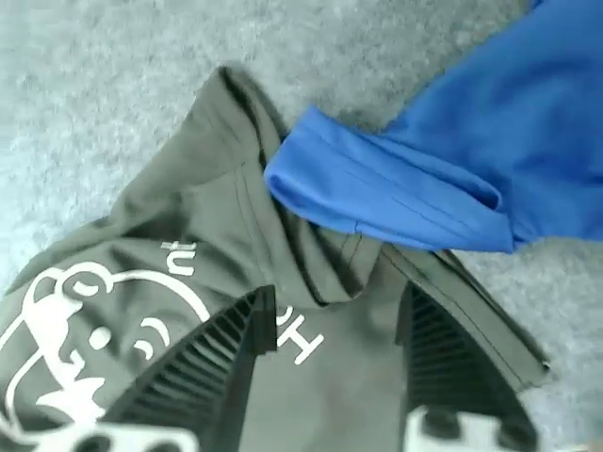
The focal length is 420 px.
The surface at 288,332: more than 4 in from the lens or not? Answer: Yes.
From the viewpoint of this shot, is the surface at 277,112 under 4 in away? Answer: No.
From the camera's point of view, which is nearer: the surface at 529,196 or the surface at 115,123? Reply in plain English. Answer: The surface at 529,196 is closest.
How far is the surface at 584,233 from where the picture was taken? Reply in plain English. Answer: It's 7.4 in away.
